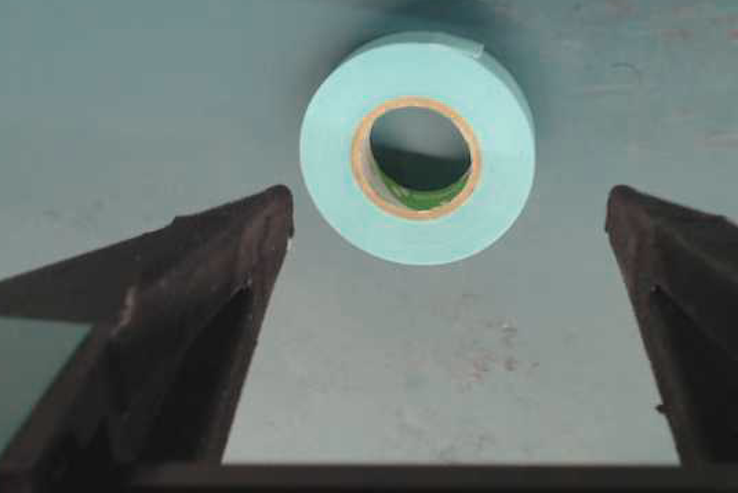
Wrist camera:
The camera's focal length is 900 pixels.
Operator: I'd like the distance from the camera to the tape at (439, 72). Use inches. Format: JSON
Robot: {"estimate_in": 8}
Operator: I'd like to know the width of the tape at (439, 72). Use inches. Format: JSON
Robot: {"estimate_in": 2}
